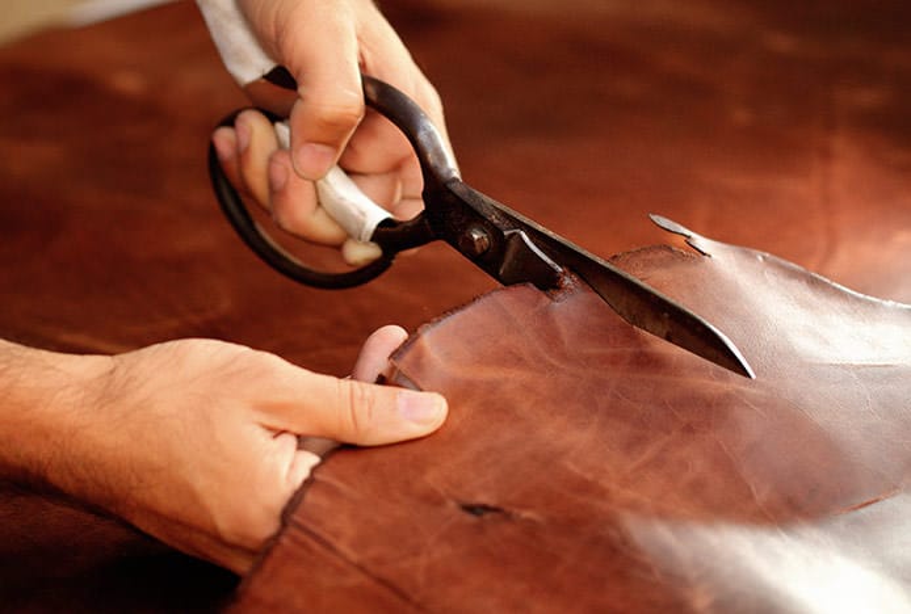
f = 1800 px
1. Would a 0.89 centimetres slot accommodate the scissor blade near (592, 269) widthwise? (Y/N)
N
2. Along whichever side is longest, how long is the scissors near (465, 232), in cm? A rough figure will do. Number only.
25
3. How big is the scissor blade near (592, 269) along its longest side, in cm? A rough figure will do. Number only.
14
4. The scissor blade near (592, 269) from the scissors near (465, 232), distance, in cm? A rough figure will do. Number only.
7
